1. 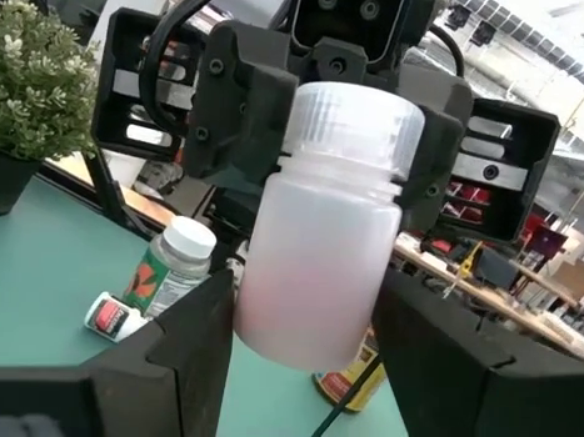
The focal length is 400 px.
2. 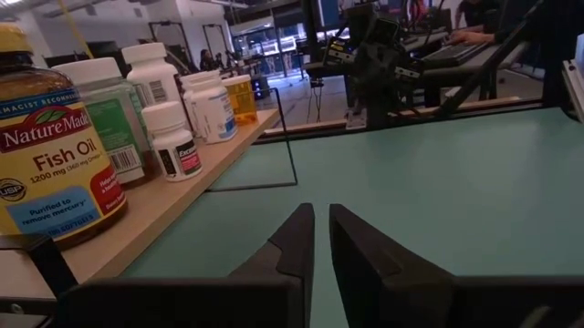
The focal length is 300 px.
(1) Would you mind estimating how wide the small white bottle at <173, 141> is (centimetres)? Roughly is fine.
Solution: 4 centimeters
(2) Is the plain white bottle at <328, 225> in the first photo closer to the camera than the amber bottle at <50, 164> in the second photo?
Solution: yep
